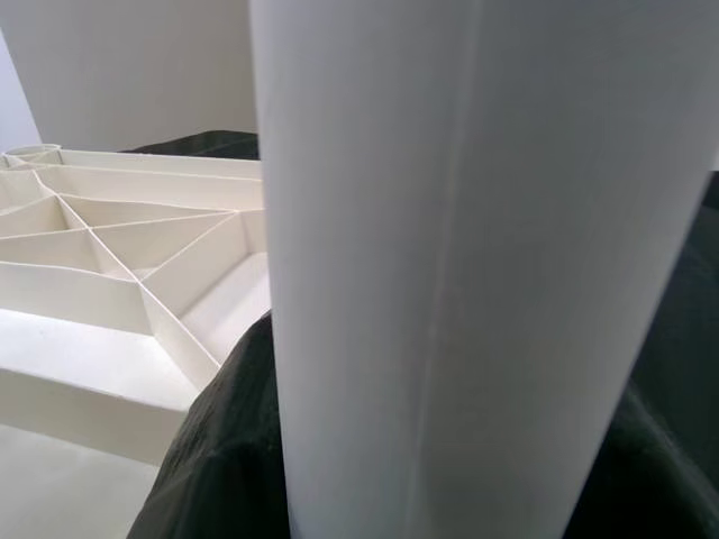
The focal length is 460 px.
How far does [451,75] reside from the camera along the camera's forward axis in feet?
0.14

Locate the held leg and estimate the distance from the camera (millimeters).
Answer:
[472,271], 49 millimeters

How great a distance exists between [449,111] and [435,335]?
0.082 feet

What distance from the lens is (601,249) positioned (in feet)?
0.16

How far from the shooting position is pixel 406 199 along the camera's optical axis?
0.05 metres

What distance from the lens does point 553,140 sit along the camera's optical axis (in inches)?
1.70

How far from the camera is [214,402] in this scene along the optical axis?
0.06m

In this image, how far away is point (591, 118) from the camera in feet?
0.14

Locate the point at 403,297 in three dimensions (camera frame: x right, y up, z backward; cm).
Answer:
(0.5, -0.4, -5.2)

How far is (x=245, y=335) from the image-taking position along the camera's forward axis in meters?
0.07

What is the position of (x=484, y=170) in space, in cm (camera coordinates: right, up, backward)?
(1.2, 0.9, -4.5)

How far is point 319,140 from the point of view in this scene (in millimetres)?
51

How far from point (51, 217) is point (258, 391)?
330mm
